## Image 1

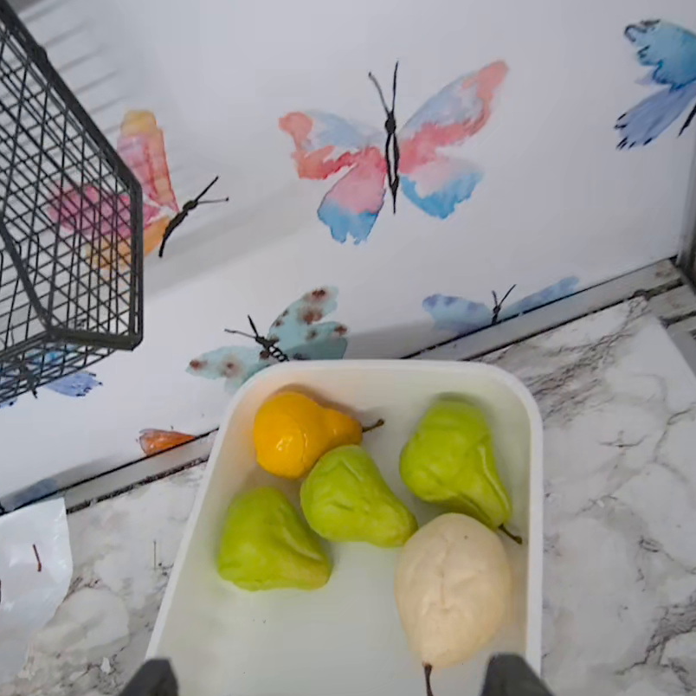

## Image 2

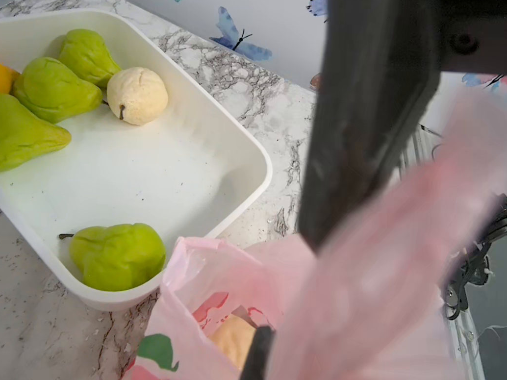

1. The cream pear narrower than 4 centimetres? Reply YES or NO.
NO
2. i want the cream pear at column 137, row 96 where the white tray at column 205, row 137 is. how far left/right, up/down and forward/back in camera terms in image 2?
right 7.6 centimetres, down 4.5 centimetres, forward 4.7 centimetres
